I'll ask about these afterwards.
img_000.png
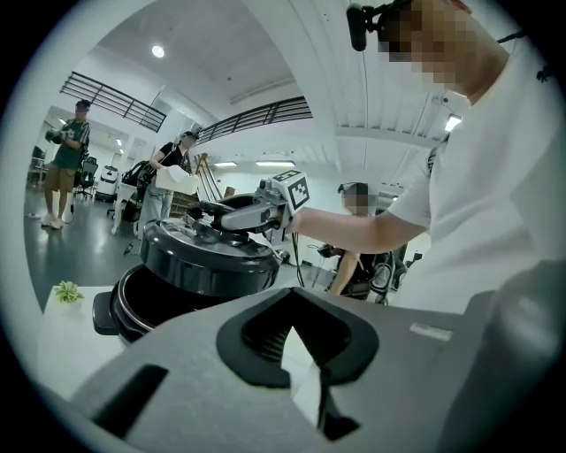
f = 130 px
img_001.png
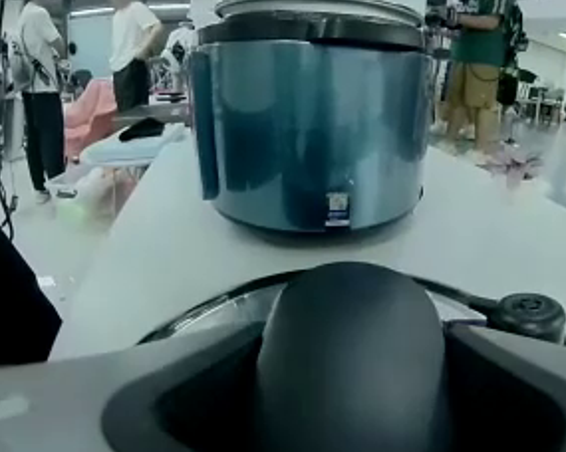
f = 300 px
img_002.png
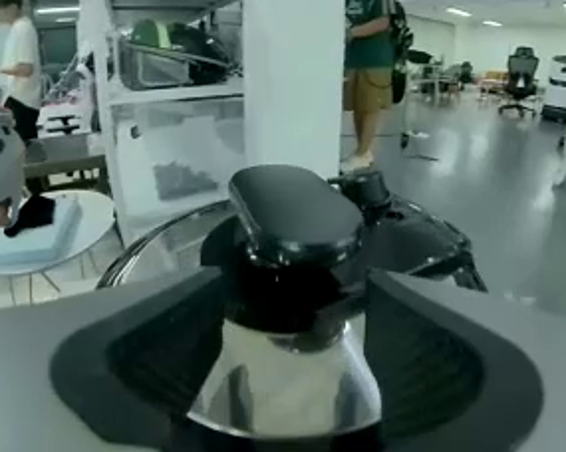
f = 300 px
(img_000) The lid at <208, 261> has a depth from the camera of 0.4 ft.
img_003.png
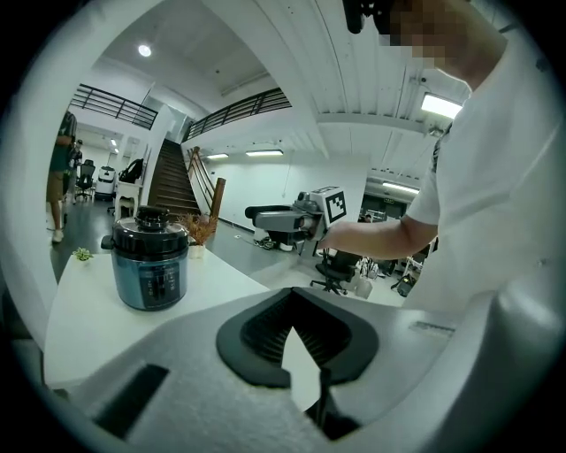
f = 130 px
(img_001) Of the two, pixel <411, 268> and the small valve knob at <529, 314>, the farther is pixel <411, 268>.
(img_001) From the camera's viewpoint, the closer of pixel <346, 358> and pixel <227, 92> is pixel <346, 358>.
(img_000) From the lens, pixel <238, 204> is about 0.9 ft away.
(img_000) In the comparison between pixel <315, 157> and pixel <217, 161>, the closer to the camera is pixel <315, 157>.
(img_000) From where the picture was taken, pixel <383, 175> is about 9.0 ft away.
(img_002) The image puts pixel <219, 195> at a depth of 3.9 ft.
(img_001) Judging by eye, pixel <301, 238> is 1.0 ft from the camera.
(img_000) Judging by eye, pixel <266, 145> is 10.1 ft from the camera.
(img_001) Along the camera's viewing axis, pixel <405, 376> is 0.3 ft out.
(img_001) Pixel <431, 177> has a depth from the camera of 1.5 ft.
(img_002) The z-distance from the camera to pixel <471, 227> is 5.0 ft.
